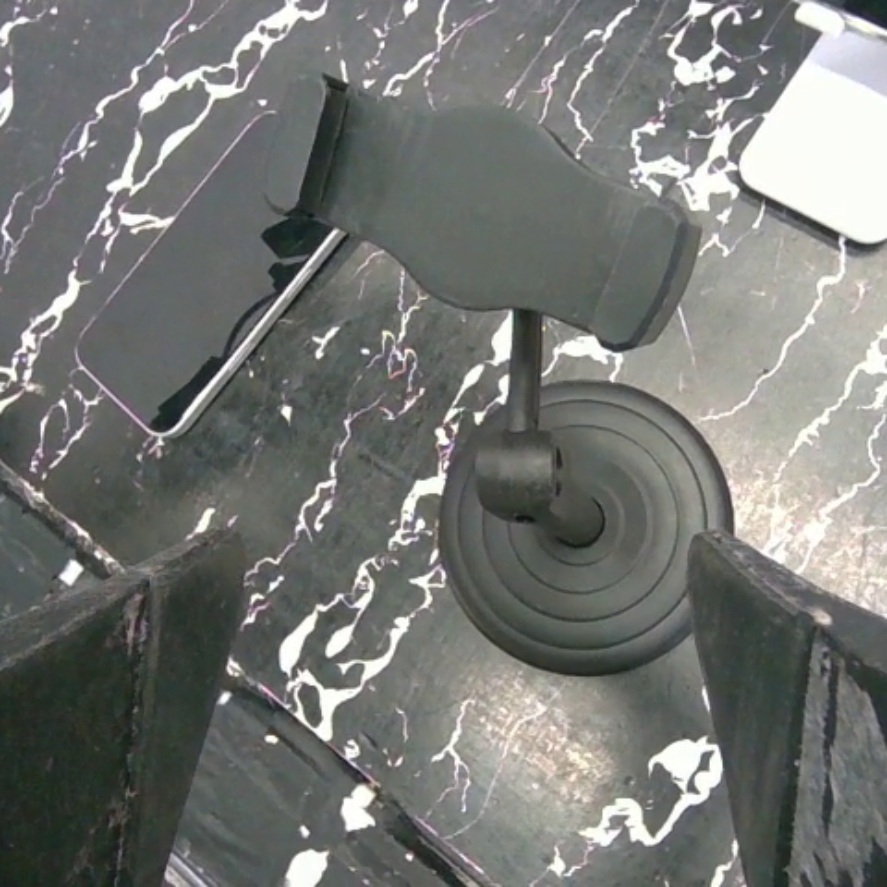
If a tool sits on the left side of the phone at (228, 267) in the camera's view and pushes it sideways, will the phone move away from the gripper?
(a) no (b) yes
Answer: a
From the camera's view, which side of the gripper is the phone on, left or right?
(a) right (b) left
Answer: b
